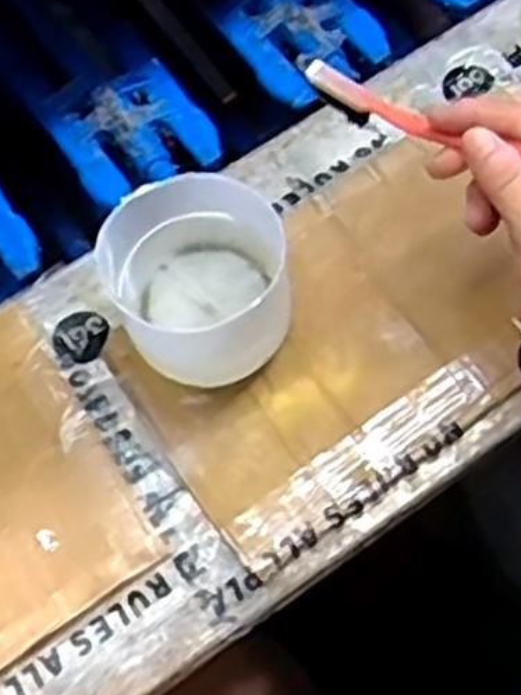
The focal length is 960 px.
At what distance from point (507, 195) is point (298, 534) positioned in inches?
8.12

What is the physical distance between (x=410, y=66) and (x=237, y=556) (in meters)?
0.326

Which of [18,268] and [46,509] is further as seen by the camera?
[18,268]

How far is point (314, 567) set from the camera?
0.514m

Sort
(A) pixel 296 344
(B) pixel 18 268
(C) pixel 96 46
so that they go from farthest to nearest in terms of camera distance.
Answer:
(C) pixel 96 46
(B) pixel 18 268
(A) pixel 296 344

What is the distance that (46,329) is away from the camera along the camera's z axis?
56.5 centimetres

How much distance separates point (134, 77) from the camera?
0.668 m

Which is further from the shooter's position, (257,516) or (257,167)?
(257,167)

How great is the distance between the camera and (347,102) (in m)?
0.520

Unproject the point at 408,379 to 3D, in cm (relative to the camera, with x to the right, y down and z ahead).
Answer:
(8.5, 1.8, 54.3)

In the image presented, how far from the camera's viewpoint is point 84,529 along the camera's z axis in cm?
52.3

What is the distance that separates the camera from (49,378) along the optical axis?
1.821 feet

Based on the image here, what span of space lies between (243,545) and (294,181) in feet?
0.741

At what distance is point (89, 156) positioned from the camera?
64.9 centimetres

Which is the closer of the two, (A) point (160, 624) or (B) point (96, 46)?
(A) point (160, 624)

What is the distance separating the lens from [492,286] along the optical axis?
21.81 inches

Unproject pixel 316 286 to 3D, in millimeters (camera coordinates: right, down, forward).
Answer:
(34, -36, 568)

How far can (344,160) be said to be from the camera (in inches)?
23.87

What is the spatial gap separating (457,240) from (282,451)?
161 mm

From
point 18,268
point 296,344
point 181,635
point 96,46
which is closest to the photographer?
point 181,635

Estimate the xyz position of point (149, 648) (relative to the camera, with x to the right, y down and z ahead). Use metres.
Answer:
(-0.058, 0.158, 0.505)

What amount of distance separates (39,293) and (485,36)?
1.067 ft

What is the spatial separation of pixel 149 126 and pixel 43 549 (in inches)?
11.37
